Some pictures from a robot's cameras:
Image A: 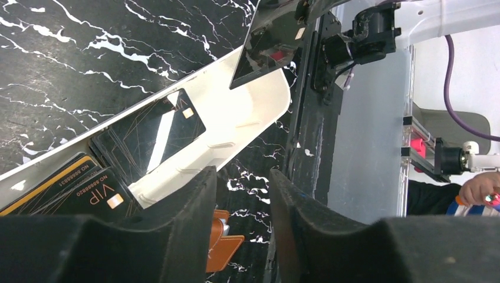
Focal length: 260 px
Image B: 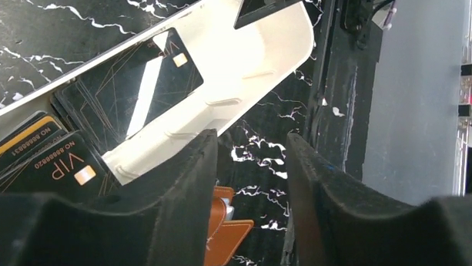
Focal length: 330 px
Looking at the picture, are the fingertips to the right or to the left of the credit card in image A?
Right

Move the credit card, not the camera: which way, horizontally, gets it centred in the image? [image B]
Right

